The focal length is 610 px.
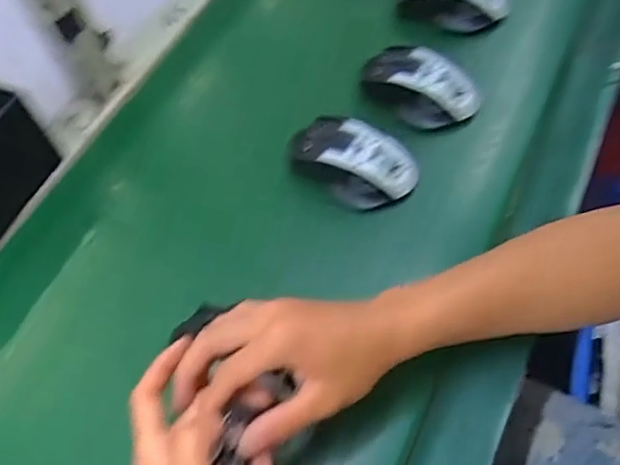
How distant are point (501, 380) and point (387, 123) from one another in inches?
10.27

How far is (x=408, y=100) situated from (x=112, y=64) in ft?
1.005

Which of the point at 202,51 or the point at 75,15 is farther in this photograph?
the point at 202,51

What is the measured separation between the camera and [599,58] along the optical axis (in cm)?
58.6

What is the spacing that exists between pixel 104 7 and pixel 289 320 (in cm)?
72.8

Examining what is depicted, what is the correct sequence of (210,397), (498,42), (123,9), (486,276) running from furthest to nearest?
(123,9), (498,42), (486,276), (210,397)

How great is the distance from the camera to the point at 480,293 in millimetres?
413

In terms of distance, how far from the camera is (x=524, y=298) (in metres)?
0.424

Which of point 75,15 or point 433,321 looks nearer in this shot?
point 433,321

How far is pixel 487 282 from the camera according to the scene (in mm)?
412

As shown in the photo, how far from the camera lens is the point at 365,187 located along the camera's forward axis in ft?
1.701

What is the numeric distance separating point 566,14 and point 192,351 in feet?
1.773

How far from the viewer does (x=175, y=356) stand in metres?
0.391

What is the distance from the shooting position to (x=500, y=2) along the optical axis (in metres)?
0.646

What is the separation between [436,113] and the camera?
56.4cm

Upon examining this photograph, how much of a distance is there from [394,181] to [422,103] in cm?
8.6

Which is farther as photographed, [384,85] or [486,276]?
[384,85]

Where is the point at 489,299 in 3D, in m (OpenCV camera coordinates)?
(0.123, 0.046, 0.415)

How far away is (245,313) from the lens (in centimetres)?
39.0

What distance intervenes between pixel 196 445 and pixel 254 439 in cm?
3.7

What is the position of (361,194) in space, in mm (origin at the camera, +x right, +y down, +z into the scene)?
(44, -32, 520)

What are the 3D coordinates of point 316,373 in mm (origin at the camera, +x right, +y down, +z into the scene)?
(4, 86, 371)

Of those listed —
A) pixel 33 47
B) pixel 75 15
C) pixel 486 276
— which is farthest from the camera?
pixel 33 47
